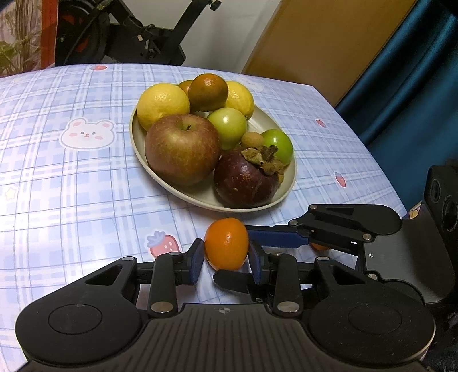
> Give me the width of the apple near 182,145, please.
59 millimetres
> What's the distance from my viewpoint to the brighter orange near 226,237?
143 millimetres
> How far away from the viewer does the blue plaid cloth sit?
145 millimetres
